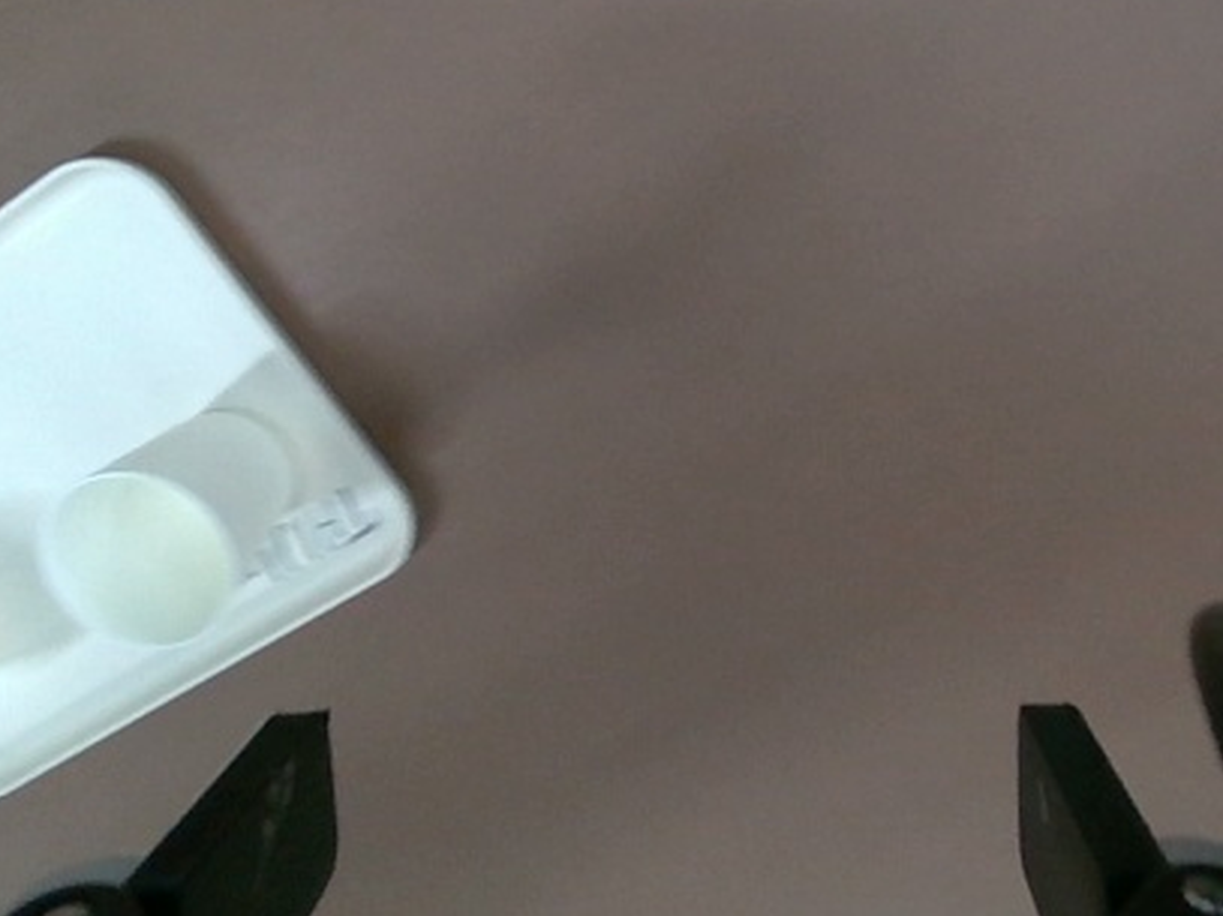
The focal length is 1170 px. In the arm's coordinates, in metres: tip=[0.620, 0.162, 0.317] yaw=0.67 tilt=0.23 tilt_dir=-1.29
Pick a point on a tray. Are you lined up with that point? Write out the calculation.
Tray: at (85, 316)
Where the gripper would land: (786, 192)
Error right in the picture ≈ -0.299 m
Error up in the picture ≈ -0.054 m
Picture right, in the arm's axes = (cos(yaw), sin(yaw)) = (cos(0.67), sin(0.67)) = (0.784, 0.621)
Picture up, in the arm's axes = (-sin(yaw), cos(yaw)) = (-0.621, 0.784)
Move = error right × picture right + error up × picture up = -0.299 × (0.784, 0.621) + (-0.054) × (-0.621, 0.784) = (-0.201, -0.228) m
New position = tip + move = (0.620, 0.162) + (-0.201, -0.228) = (0.419, -0.066) m
Length of the move = √((-0.201)² + (-0.228)²) = 0.304 m
Lined up (within 0.02 m)? 0.304 ≥ 0.02, so no
